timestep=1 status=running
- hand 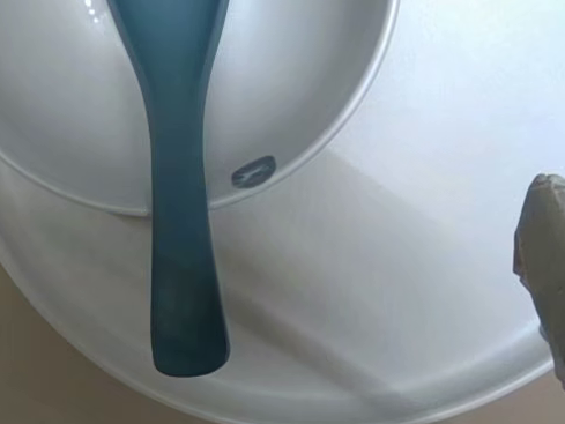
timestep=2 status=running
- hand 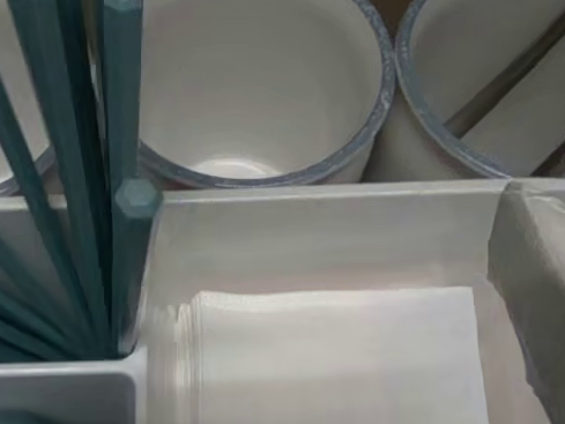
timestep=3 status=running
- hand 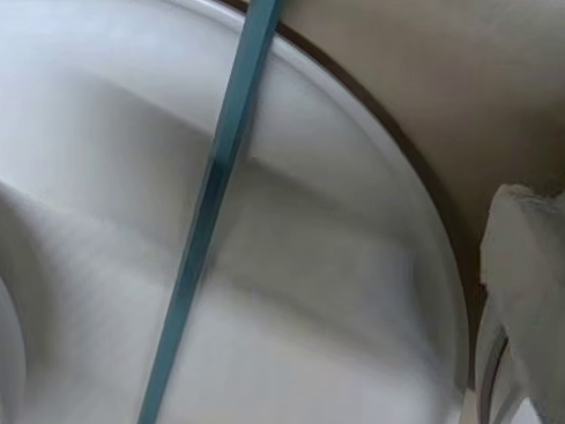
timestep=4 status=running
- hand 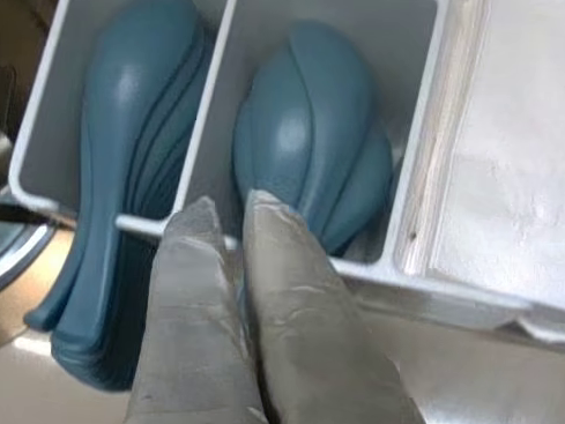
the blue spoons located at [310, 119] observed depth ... 269 millimetres.
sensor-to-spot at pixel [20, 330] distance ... 403 millimetres.
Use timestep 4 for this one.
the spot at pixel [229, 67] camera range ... 274 millimetres.
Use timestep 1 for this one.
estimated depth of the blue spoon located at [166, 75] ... 208 millimetres.
